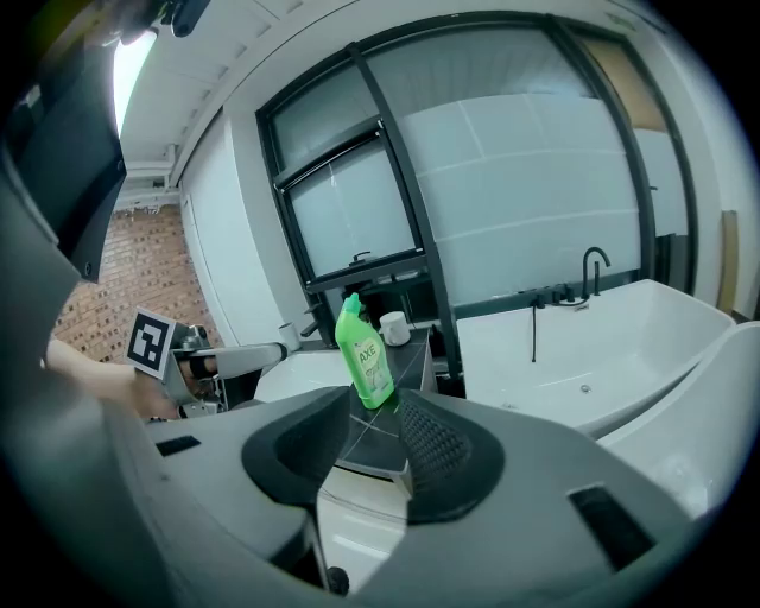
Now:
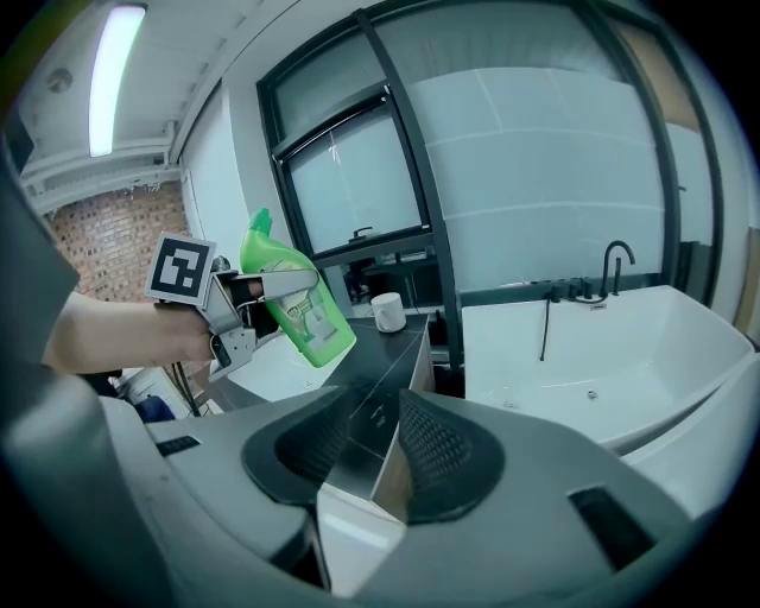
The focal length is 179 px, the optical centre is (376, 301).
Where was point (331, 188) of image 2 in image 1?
[331, 216]
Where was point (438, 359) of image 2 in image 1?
[439, 369]
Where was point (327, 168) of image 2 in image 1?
[326, 197]
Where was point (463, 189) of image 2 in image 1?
[451, 214]
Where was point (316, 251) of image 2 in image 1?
[317, 274]
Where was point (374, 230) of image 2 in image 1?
[372, 255]
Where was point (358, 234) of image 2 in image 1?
[357, 258]
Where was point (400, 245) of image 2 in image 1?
[397, 267]
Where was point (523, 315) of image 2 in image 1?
[512, 322]
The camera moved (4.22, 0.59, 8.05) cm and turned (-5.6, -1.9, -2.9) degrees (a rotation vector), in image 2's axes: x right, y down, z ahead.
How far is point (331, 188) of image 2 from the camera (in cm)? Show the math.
Match in image 1: (331, 216)
Lens distortion: too large to triangulate
Estimated depth ≈ 99.0 cm
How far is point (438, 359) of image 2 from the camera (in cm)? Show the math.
Match in image 1: (439, 369)
Lens distortion: small
Corrected for the turn = (439, 369) rotated by (5.6, 1.9, 2.9) degrees = (441, 353)
Shift in y = 353 - 359 = -6 px, too small to triangulate
Estimated depth ≈ 115.1 cm
